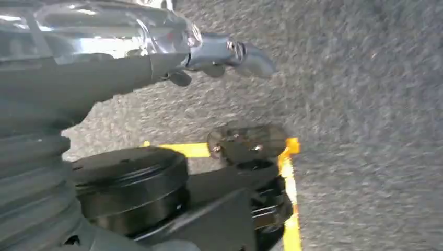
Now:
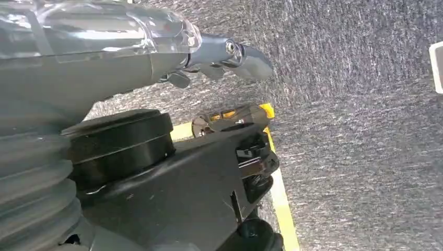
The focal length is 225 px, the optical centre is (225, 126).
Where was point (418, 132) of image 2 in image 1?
out of view
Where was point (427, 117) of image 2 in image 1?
out of view
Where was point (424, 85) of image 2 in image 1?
out of view
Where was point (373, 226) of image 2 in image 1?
out of view
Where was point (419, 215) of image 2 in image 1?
out of view
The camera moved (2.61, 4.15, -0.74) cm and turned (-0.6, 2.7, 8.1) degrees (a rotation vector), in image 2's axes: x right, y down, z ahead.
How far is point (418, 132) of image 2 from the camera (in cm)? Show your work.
Same point in image 1: out of view, so can't triangulate
Depth by eye ~ 33.7 cm
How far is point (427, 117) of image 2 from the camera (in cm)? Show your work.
Same point in image 1: out of view, so can't triangulate
Depth by eye ~ 33.0 cm
